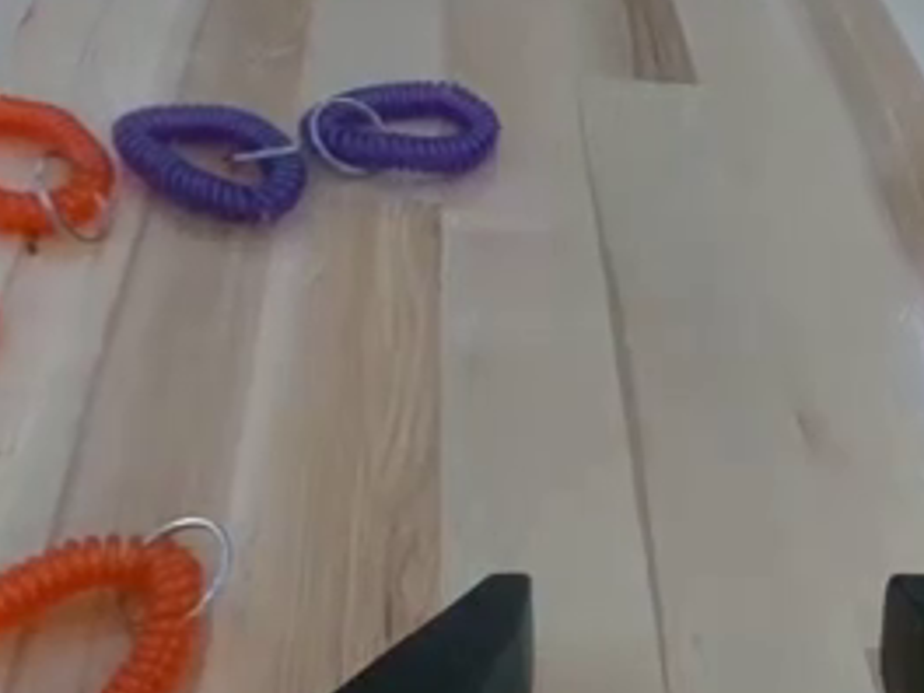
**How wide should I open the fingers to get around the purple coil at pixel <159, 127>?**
56 mm

